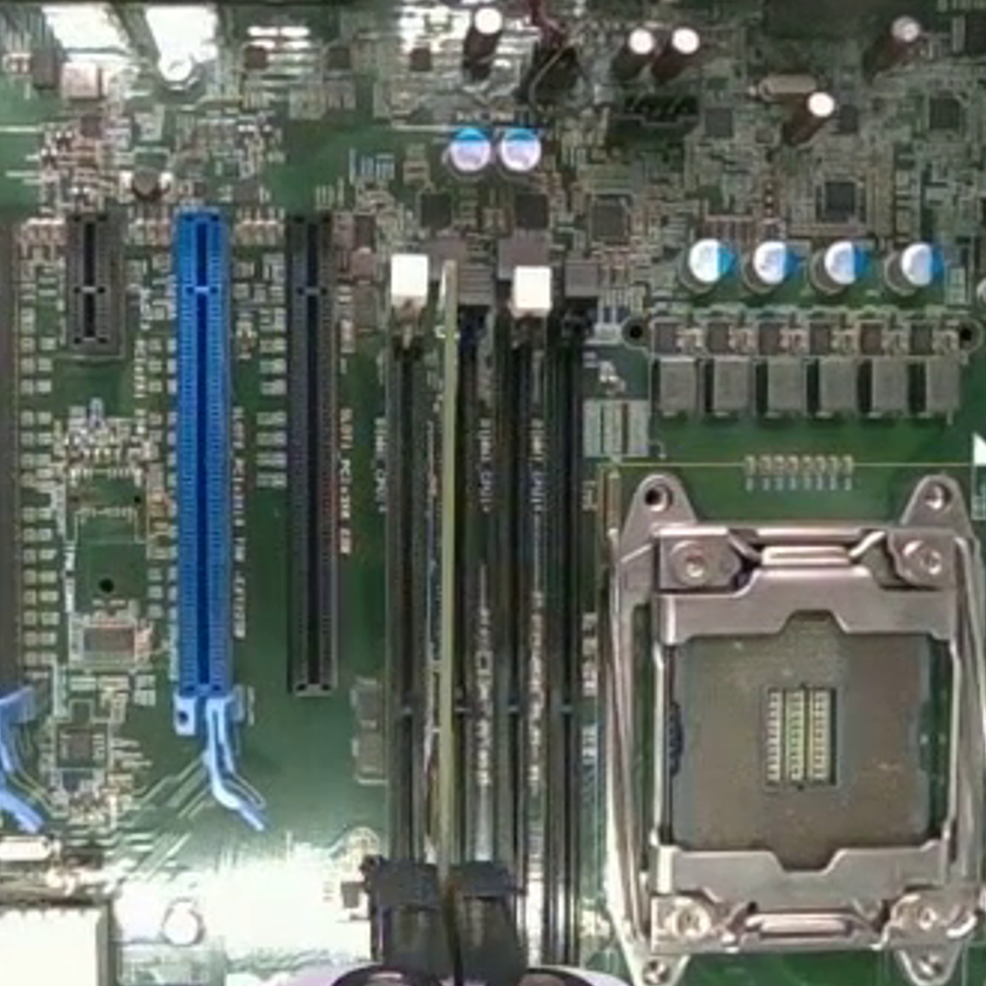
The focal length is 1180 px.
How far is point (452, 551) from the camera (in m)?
0.224
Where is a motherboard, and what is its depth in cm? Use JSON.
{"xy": [628, 455], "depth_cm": 23.0}
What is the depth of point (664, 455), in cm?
23.0
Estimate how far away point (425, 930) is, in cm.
12.9
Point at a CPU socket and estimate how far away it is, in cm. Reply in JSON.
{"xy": [802, 742], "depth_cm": 23.0}
